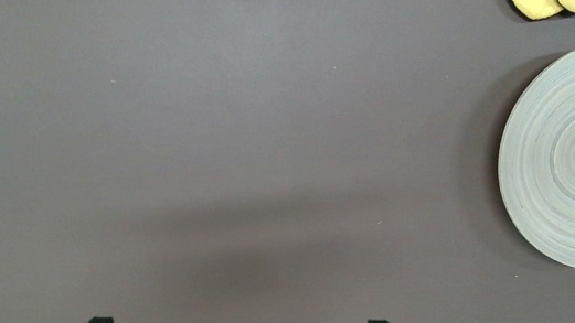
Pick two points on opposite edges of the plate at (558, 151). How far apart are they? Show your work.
Real size ≈ 25.8 cm
Edges: (558, 60), (558, 260)
Size in the image = 260 - 60 = 200 px
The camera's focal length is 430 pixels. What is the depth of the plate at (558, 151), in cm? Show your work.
Depth = focal length × real size / size in the image = 430 × 25.8 / 200 = 55.5 cm
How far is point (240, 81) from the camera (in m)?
0.539
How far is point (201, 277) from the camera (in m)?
0.575
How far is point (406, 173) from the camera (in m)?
0.563
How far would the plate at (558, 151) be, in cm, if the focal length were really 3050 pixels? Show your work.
Depth = focal length × real size / size in the image = 3050 × 25.8 / 200 = 393.4 cm
